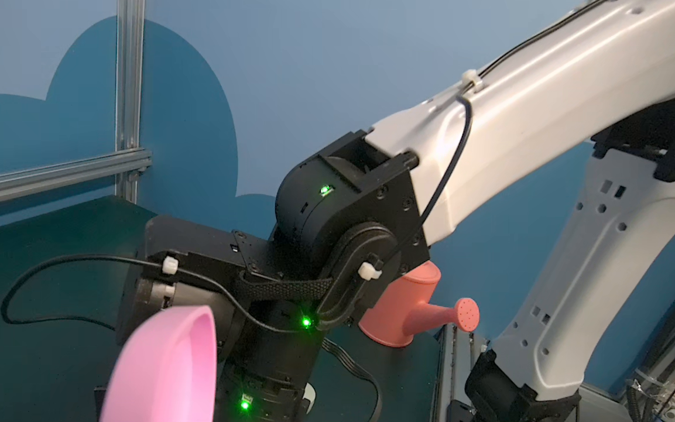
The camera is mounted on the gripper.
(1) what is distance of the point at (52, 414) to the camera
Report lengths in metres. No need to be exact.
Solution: 0.32 metres.
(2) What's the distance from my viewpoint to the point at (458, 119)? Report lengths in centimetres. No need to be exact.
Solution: 23 centimetres.
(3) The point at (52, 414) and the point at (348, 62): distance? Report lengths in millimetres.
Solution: 582 millimetres.
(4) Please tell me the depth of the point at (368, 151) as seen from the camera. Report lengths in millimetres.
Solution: 234 millimetres.
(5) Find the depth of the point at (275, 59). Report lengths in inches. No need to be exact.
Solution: 26 inches.
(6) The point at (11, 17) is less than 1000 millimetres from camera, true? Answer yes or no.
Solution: Yes.
